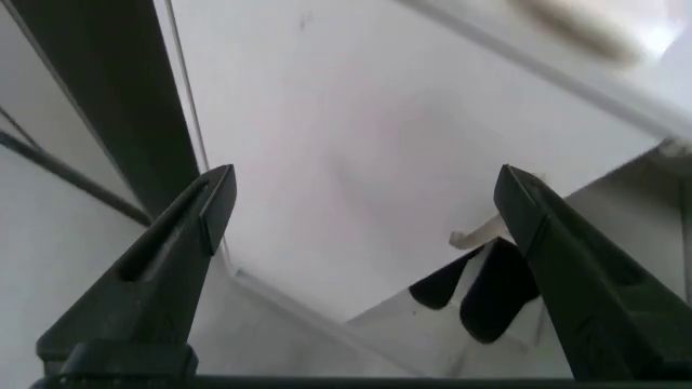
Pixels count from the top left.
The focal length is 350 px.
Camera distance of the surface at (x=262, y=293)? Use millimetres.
694mm
